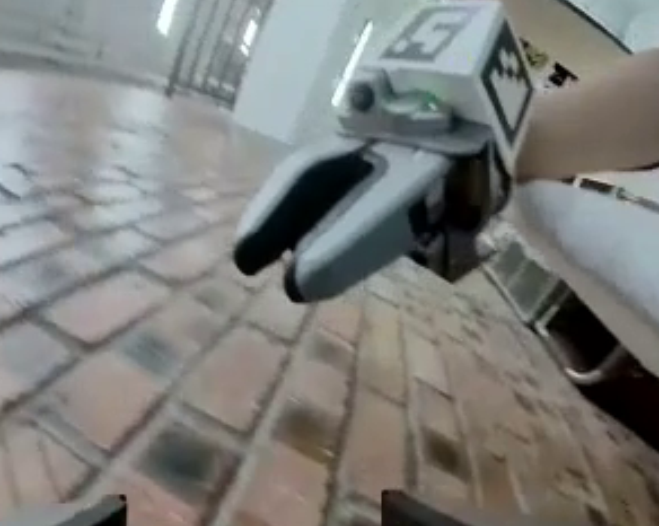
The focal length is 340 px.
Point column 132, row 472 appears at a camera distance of 12.8 cm.
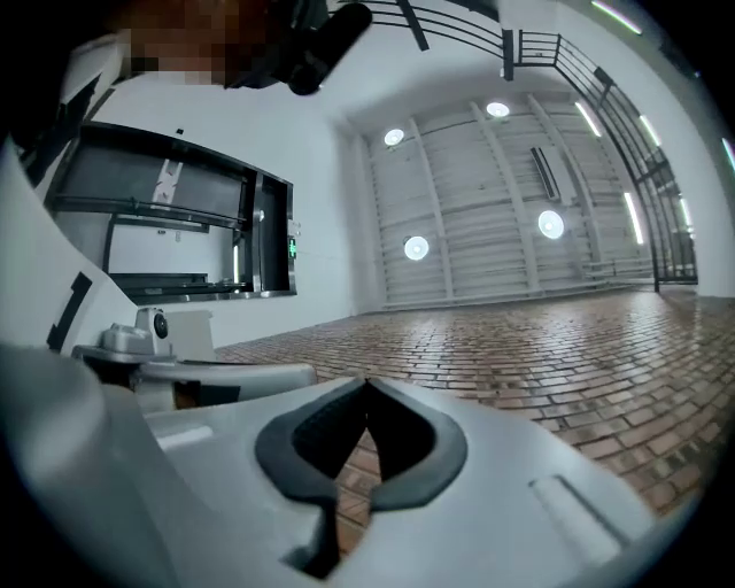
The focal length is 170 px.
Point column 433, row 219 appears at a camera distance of 384.0 cm.
